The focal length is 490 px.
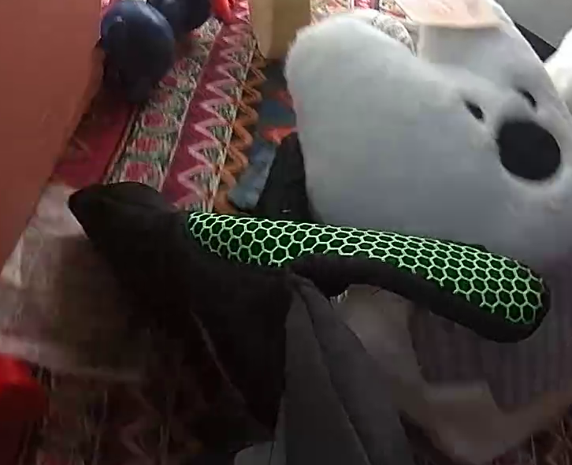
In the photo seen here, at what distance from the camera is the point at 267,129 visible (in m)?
0.269

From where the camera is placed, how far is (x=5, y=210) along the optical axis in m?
0.177

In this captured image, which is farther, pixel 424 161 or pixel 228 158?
pixel 228 158

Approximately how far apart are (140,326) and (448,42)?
16.2 cm

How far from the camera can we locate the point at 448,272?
0.126 m

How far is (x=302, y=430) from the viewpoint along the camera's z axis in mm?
80

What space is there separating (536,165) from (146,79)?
0.696ft

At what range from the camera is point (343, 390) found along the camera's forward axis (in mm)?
81

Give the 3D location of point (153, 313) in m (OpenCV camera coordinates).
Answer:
(-0.052, 0.030, 0.182)

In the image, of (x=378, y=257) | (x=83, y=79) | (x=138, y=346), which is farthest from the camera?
(x=83, y=79)

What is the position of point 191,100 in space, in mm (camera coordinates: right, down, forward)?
(-54, -76, 268)

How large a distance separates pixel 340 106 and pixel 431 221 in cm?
4.9

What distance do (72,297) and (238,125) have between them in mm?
132

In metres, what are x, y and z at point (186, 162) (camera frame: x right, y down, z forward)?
(-0.050, -0.036, 0.241)

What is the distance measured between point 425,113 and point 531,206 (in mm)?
47

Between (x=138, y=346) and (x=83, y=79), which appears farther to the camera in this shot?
(x=83, y=79)

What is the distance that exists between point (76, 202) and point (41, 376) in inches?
2.66

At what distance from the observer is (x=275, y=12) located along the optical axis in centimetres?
28.8

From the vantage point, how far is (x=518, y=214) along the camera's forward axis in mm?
146

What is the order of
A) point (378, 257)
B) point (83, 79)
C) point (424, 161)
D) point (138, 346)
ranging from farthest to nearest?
point (83, 79)
point (138, 346)
point (424, 161)
point (378, 257)

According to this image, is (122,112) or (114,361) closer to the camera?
(114,361)

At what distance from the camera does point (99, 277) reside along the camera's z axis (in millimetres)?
193

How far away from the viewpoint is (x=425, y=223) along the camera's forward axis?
0.154m
